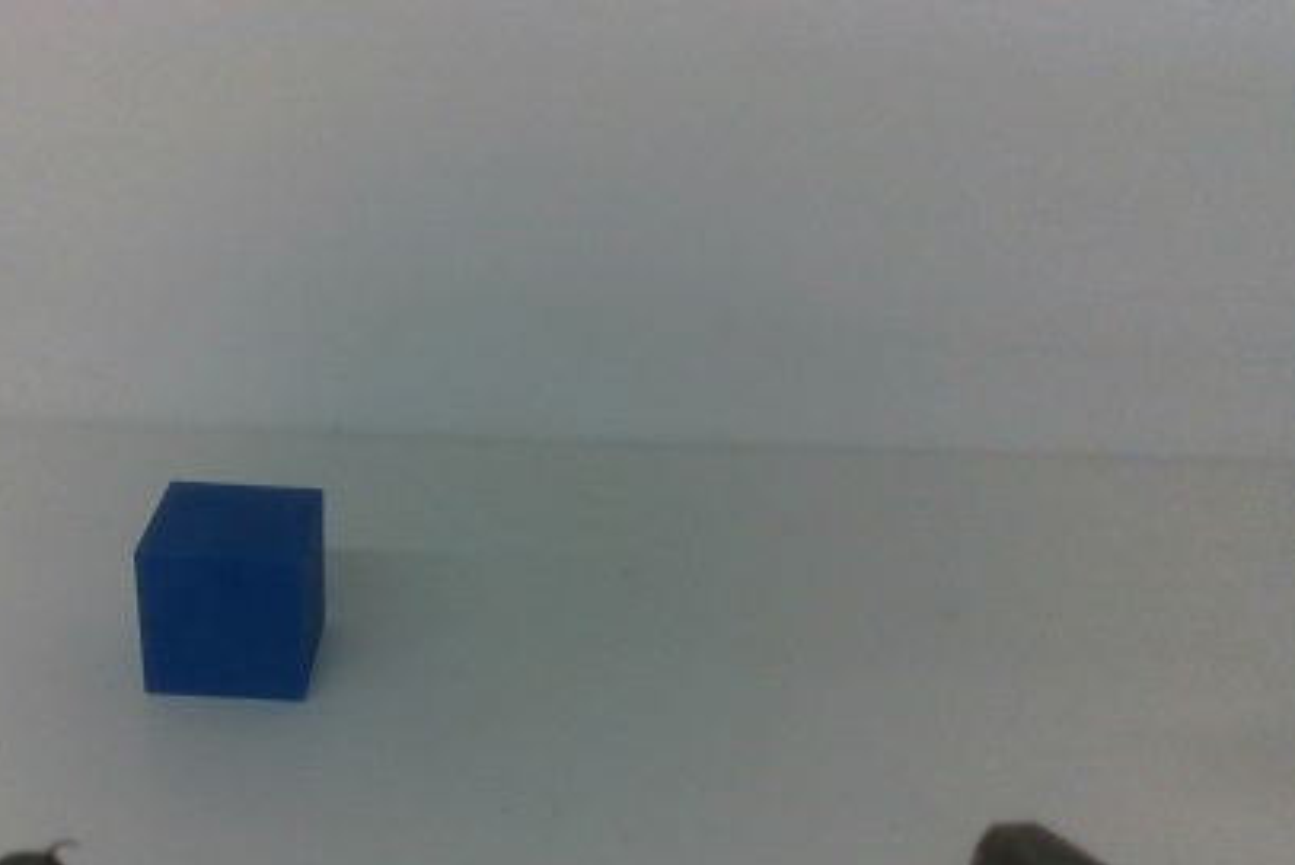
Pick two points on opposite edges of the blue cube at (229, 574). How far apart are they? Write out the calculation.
True span ≈ 6.8 cm
Edge pixels: (229, 486), (229, 694)
Apparent span = 694 − 486 = 208 px
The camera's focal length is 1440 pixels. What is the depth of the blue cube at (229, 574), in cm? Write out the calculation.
Depth = focal length × true span ÷ apparent span = 1440 × 6.8 ÷ 208 = 47.1 cm
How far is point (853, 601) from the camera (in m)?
0.524
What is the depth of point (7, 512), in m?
0.560
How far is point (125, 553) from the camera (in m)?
0.535
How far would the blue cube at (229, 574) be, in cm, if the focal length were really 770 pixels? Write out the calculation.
Depth = focal length × true span ÷ apparent span = 770 × 6.8 ÷ 208 = 25.2 cm
